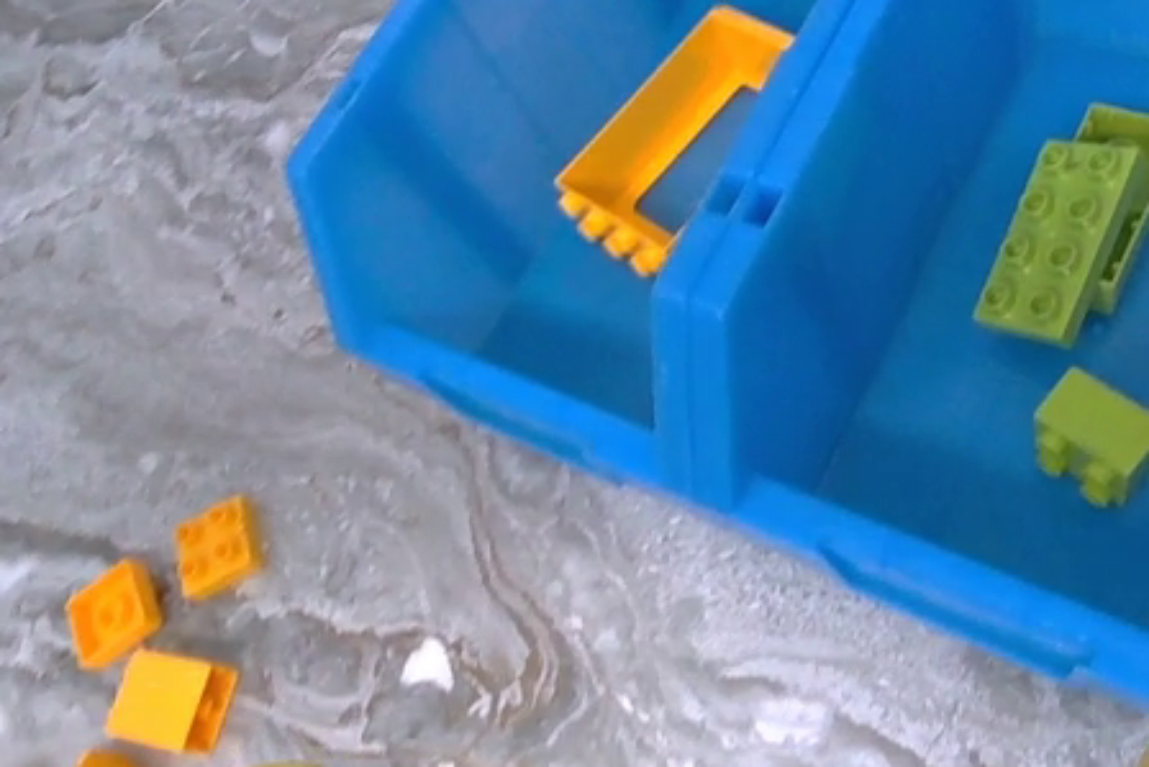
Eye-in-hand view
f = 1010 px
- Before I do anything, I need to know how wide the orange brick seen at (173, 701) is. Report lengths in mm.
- 41 millimeters
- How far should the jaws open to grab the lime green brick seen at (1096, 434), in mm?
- 33 millimeters
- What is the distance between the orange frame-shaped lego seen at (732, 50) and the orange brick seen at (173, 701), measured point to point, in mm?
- 324 millimeters
